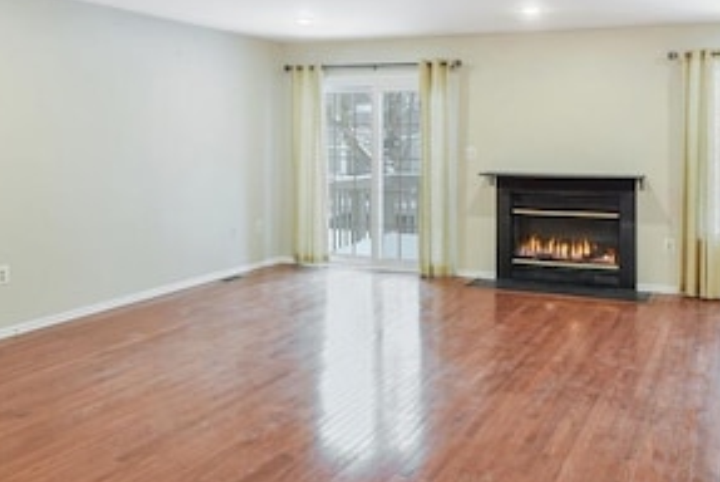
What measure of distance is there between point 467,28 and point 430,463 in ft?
14.4

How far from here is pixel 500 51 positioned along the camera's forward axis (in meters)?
6.37

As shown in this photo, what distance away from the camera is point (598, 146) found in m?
6.00

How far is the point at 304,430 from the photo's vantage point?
3.51m

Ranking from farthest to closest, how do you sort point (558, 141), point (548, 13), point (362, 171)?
point (362, 171) → point (558, 141) → point (548, 13)

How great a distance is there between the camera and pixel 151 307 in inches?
241

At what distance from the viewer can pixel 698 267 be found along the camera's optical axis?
5589 millimetres

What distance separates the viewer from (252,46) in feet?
23.8

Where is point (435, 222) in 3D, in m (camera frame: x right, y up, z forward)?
(0.84, 0.22, 6.92)

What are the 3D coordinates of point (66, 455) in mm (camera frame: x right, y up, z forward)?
(-1275, -929, 3436)

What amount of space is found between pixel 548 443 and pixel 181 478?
163 cm

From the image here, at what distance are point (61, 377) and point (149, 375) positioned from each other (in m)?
0.51

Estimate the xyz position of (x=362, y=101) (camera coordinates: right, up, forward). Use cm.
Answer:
(7, 161, 742)

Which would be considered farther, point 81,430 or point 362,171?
point 362,171

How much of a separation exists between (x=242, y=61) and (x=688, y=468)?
586cm

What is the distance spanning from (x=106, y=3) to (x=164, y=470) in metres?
4.00

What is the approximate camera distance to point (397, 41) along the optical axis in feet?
22.8

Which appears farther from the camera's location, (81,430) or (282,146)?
(282,146)

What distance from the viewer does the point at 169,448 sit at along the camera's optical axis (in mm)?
3429

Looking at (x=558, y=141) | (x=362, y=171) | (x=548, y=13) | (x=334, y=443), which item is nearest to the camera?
(x=334, y=443)

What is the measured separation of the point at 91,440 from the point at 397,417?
4.78 ft

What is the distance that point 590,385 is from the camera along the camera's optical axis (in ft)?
12.6

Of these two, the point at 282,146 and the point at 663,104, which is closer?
the point at 663,104
